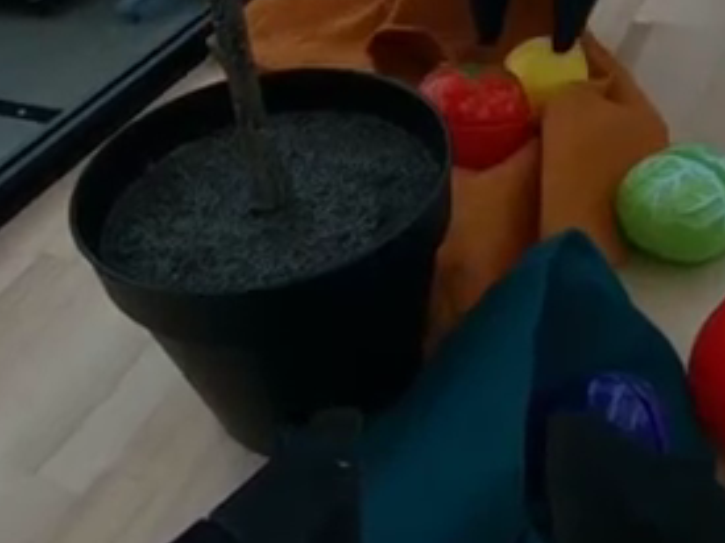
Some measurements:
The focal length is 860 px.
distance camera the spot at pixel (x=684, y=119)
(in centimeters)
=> 43.4 cm
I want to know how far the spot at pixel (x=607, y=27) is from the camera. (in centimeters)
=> 52.0 cm
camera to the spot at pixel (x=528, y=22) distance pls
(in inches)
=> 18.1 in
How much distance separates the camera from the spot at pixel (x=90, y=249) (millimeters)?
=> 250 mm
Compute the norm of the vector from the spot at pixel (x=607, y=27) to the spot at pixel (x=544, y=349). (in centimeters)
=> 32.6 cm
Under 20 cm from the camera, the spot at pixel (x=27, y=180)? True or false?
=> false
